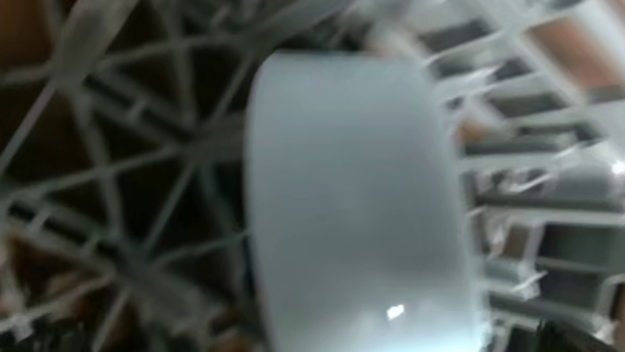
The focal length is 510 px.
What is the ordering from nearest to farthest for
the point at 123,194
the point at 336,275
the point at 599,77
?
the point at 336,275 < the point at 123,194 < the point at 599,77

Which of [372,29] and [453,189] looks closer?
[453,189]

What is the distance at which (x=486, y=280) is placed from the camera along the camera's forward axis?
0.178 m

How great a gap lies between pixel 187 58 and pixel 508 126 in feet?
0.605

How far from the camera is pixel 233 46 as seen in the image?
0.211m

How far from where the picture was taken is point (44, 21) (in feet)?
0.591

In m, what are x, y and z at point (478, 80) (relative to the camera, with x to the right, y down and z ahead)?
(0.085, -0.049, 0.260)

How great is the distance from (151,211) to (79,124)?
4.1cm

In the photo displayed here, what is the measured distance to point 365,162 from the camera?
0.126m

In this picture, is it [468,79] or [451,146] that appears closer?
[451,146]

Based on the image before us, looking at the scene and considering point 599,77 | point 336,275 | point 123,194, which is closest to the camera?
point 336,275

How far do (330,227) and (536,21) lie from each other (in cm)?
15.5

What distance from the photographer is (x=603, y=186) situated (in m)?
0.270

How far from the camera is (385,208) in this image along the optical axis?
0.126 meters

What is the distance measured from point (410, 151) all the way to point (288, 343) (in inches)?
2.20

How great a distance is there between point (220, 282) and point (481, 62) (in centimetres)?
16.1

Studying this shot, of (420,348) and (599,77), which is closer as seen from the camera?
(420,348)

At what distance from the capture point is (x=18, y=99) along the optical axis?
0.575ft

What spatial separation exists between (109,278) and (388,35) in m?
0.167

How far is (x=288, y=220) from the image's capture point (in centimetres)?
12.0

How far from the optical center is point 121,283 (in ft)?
0.621

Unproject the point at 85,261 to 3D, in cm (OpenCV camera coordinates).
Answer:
(-8.2, 3.1, 18.3)

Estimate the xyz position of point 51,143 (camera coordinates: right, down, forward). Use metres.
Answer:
(-0.093, -0.011, 0.179)
